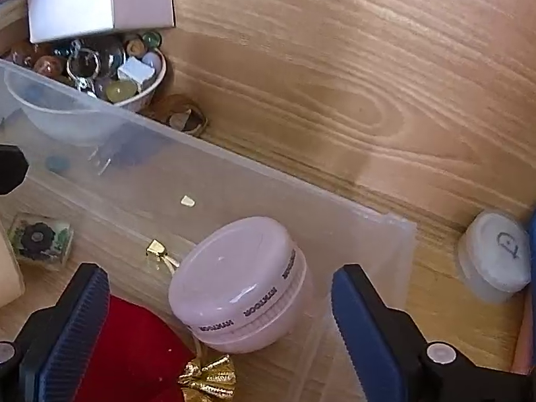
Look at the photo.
(1) If some code reports x(the small patterned packet near 40,237) < x(the pink round jar) for this photo, which way across the image, left or right, does its x-axis run?
Solution: right
(2) As a shutter curtain closes across the frame starting from the left, which is hidden last, the pink round jar or the red drawstring pouch?
Solution: the pink round jar
(3) To find the red drawstring pouch in a copy of this photo flipped top-to-bottom, should you look on the left or right?
Solution: left
(4) Which side edge of the image, left or right, would the small patterned packet near 40,237 reach if pushed sideways along the longest route out?
Solution: right
(5) To put the white round pot near 495,253 dead centre, is aiming the camera a bit more to the left the correct fix?
Solution: no
(6) If the camera were level and pointing due north, would the white round pot near 495,253 be toward the east or west?
Solution: east
